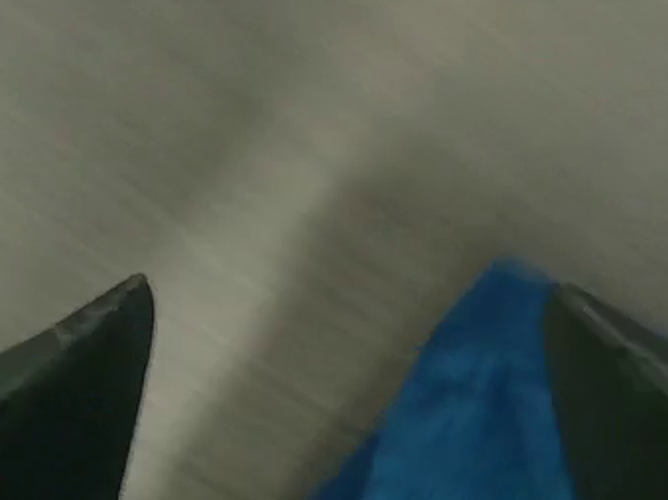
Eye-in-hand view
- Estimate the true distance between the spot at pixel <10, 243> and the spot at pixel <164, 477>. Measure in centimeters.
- 15.5cm
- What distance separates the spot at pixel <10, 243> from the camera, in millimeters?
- 419mm
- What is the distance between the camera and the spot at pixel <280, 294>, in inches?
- 17.6in
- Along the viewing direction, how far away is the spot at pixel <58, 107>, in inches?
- 16.3in
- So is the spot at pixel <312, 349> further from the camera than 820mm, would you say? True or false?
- false
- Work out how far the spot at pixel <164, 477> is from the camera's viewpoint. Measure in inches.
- 17.6in
